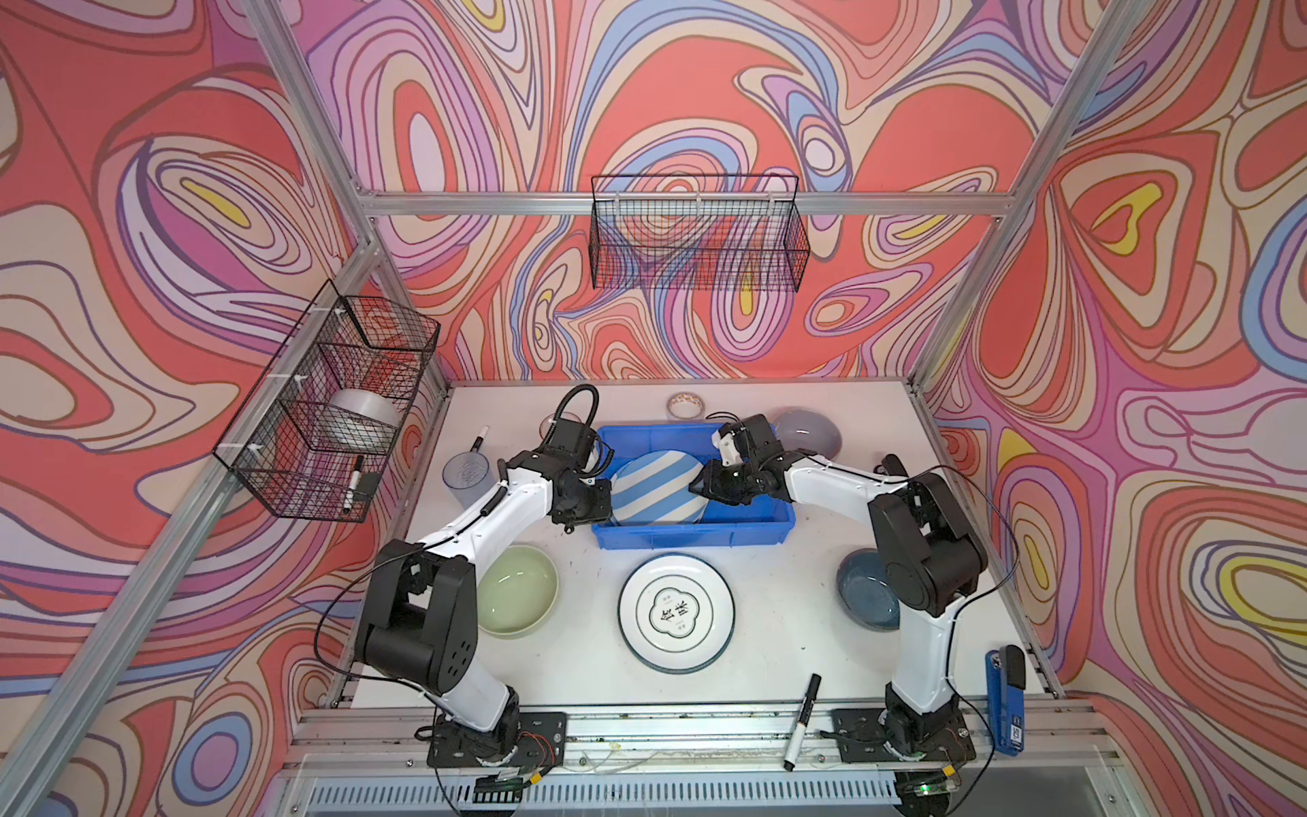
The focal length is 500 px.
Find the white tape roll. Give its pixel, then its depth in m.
(352, 417), 0.706 m
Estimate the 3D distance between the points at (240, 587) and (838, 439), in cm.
104.3
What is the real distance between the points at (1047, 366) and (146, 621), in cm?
128.7
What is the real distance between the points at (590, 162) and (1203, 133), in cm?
85.6
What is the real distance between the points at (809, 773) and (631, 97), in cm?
108.5
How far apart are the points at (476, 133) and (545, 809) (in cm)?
106.1
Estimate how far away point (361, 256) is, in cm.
93.5
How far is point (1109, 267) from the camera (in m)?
0.752
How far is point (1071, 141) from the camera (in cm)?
83.8
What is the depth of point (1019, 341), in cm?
91.7
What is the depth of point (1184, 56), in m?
0.651
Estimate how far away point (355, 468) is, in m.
0.756
